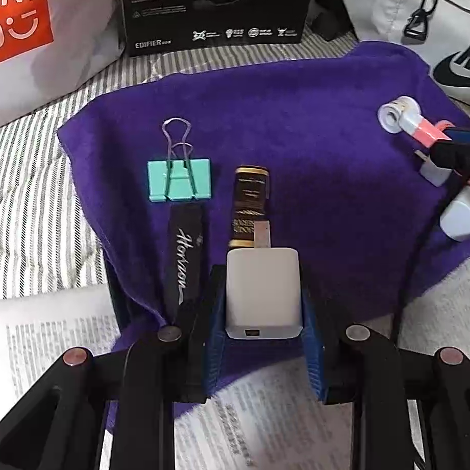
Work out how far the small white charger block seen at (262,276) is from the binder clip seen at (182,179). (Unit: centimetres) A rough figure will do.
12 cm
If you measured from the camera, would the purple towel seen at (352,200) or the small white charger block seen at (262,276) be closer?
the small white charger block
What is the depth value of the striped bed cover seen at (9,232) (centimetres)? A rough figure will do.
18 cm
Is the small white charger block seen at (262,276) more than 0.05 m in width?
no
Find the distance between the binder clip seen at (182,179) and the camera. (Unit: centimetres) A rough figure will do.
20 cm
